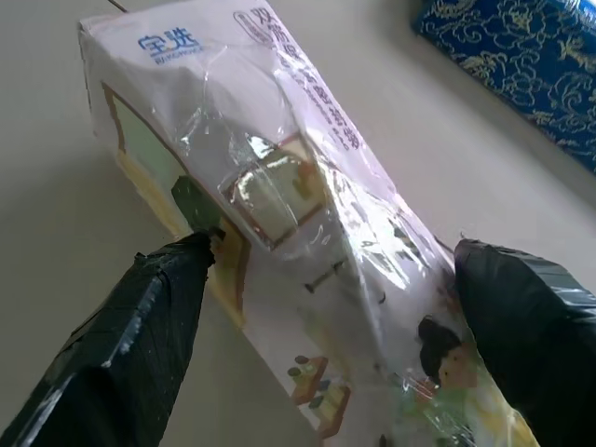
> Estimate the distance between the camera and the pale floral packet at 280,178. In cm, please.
8.5 centimeters
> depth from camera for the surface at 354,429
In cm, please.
8.5 centimeters
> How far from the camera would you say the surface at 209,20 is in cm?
10.1 centimeters
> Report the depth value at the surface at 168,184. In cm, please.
9.6 centimeters
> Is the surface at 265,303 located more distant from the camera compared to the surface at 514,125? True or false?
false
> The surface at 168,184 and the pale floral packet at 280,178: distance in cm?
3.1 centimeters
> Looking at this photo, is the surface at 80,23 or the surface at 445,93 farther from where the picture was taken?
the surface at 445,93
